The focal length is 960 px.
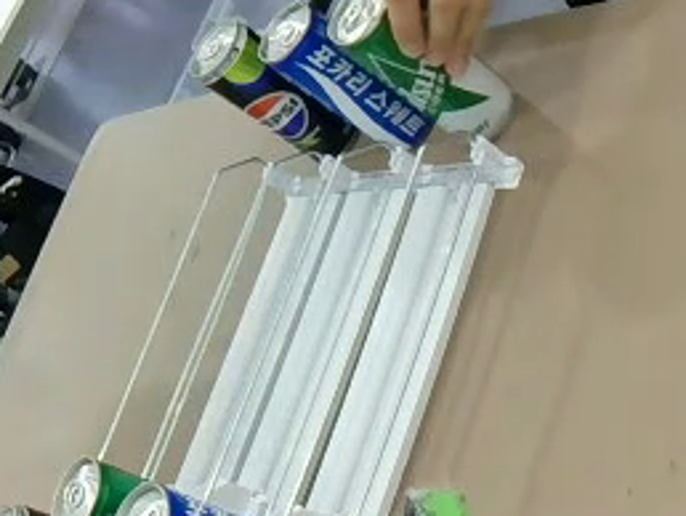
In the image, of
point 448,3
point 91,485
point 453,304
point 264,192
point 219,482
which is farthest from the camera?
point 264,192

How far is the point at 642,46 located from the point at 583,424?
0.244 metres

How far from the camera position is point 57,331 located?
1.023 m

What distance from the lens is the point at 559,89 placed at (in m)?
0.629

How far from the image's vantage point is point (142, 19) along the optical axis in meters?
3.700

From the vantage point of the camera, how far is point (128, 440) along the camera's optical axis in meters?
0.823

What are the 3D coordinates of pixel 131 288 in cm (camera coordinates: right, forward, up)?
(-20.7, 93.9, -3.0)

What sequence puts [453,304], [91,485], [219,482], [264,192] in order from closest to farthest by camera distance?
[91,485] < [453,304] < [219,482] < [264,192]

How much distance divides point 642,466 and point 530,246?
0.168 metres

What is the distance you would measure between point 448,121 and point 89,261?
1.744ft

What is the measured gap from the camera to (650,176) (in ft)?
1.788

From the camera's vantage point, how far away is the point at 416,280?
0.639 m

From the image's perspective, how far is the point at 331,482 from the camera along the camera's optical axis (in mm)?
610

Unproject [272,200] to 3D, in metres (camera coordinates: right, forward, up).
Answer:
(-0.059, 0.826, 0.049)

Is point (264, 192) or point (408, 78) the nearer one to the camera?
point (408, 78)

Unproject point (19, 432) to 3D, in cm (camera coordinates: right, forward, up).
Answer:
(-34.3, 98.8, -18.8)

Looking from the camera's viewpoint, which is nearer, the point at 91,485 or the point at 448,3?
the point at 448,3

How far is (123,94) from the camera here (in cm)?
350.3

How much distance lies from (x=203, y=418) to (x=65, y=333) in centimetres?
32.9

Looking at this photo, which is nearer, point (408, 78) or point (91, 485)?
point (91, 485)

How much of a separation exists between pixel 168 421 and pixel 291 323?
15.1 centimetres

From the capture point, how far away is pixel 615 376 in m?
0.504

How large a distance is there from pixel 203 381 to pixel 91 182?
45.0 centimetres
